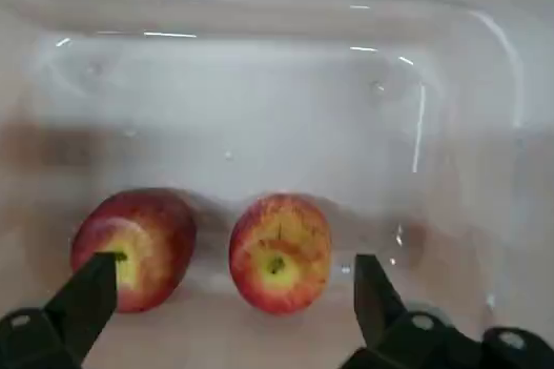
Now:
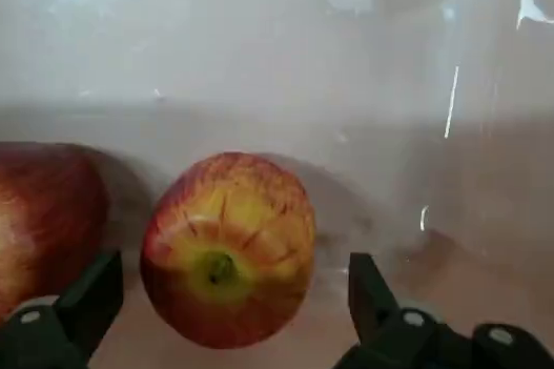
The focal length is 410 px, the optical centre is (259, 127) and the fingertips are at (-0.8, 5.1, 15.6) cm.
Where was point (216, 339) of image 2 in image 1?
[275, 308]
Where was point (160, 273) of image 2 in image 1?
[242, 270]
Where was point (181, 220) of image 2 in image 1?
[255, 238]
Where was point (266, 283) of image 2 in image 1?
[305, 274]
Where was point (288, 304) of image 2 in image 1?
[317, 286]
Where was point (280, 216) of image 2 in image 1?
[311, 234]
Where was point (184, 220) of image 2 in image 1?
[256, 238]
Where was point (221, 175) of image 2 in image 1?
[275, 210]
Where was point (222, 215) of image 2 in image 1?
[279, 235]
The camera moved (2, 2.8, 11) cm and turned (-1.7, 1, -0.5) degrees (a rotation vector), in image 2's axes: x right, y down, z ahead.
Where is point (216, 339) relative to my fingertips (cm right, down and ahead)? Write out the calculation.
Match in image 1: (275, 308)
Lens distortion: small
Without the rotation = (275, 308) rotated by (1.7, -1, 0.5) degrees = (266, 294)
Disparity in x = 266 − 216 = 50 px
Pixels from centre = 266 − 259 = 7 px
Depth = (focal length × move right − pixels from centre × move ahead) / disparity = (410 × 2 − 7 × 11) / 50 = (820 − 77) / 50 = 743 / 50 = 14.9 cm
Right of the camera = (x − centre x) × depth / focal length = (216 − 259) × 14.9 / 410 = -1.6 cm
Down from the camera = (y − centre y) × depth / focal length = (339 − 127) × 14.9 / 410 = 7.7 cm
Offset = (right, down, depth) − fingertips = (-1.6, 7.7, 14.9) − (-0.8, 5.1, 15.6) = (-0.8, 2.6, -0.7) cm
Between the fingers? no
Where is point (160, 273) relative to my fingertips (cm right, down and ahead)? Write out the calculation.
Match in image 1: (242, 270)
Lens distortion: small
Without the rotation = (242, 270) rotated by (1.7, -1, 0.5) degrees = (234, 256)
Disparity in x = 234 − 160 = 74 px
Pixels from centre = 234 − 259 = -25 px
Depth = (focal length × move right − pixels from centre × move ahead) / disparity = (410 × 2 − (-25) × 11) / 74 = (820 − (-275)) / 74 = 1095 / 74 = 14.8 cm
Right of the camera = (x − centre x) × depth / focal length = (160 − 259) × 14.8 / 410 = -3.6 cm
Down from the camera = (y − centre y) × depth / focal length = (273 − 127) × 14.8 / 410 = 5.3 cm
Offset = (right, down, depth) − fingertips = (-3.6, 5.3, 14.8) − (-0.8, 5.1, 15.6) = (-2.8, 0.2, -0.8) cm
Between the fingers? maybe
